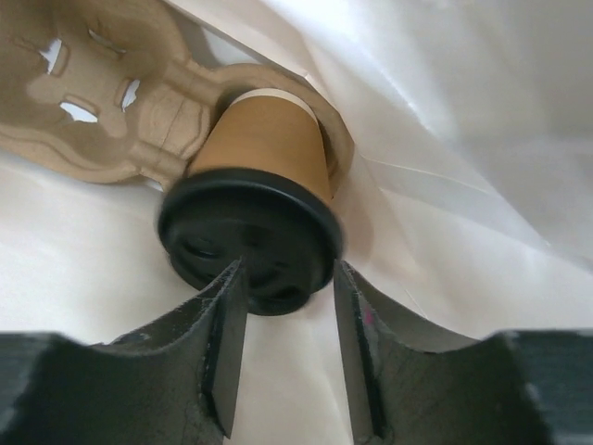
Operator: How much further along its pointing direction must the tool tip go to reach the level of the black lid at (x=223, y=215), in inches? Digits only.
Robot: 0.7
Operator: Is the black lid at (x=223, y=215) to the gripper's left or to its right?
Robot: left
